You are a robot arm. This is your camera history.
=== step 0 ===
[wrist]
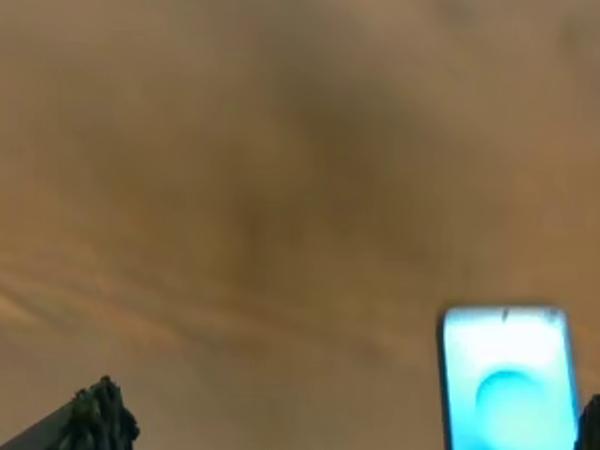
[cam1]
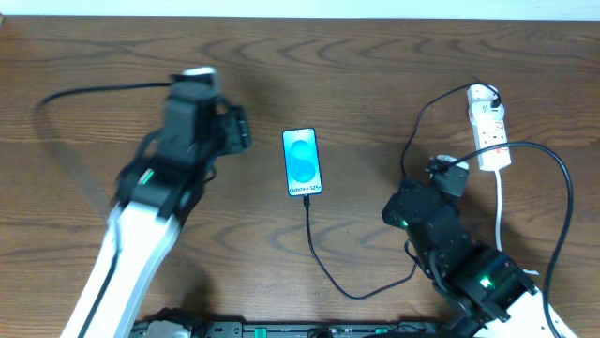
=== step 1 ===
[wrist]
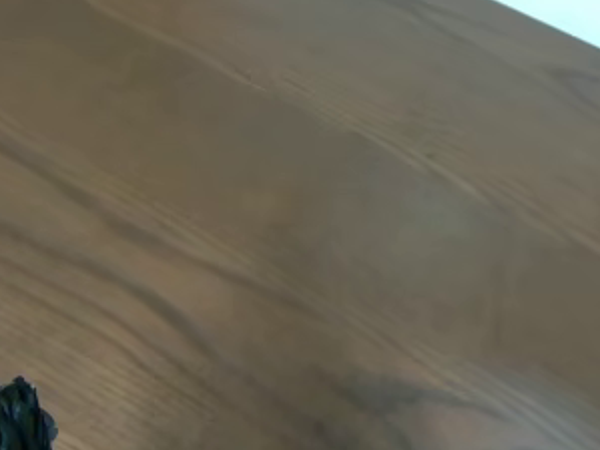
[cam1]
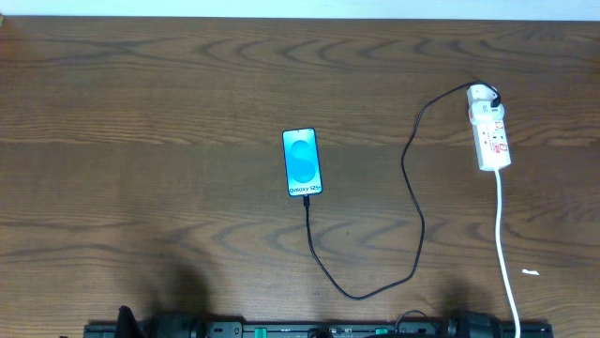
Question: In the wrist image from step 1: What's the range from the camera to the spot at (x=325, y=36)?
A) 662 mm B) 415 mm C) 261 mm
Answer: A

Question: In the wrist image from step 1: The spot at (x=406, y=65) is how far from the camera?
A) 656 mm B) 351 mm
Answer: A

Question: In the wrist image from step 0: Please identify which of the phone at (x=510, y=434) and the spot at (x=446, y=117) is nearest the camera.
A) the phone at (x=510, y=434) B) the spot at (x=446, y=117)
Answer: A

